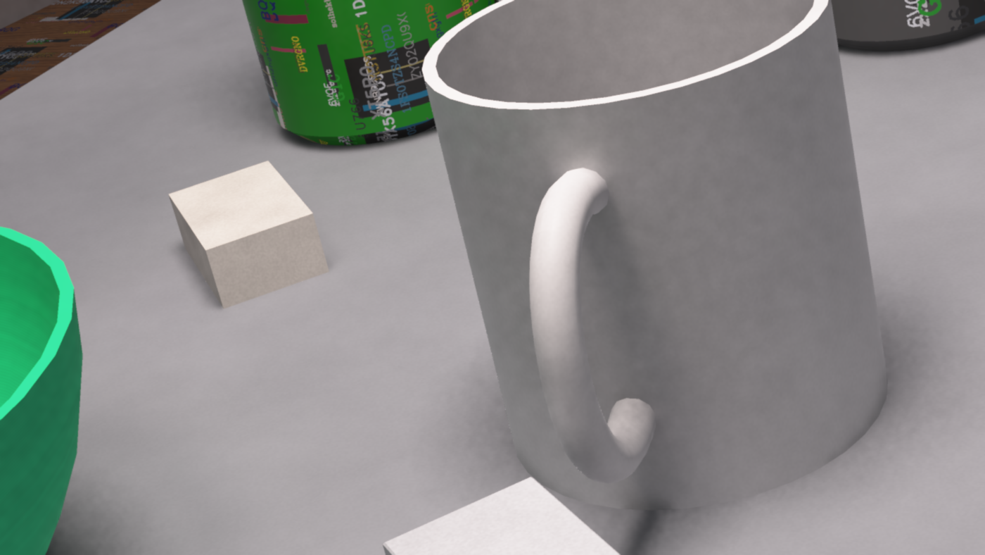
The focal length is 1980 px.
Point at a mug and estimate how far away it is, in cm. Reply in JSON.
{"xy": [672, 242], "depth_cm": 40.2}
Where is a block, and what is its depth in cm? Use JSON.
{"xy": [248, 234], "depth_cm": 57.1}
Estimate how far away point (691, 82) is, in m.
0.39
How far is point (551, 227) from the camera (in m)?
0.38
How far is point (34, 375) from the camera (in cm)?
38.4
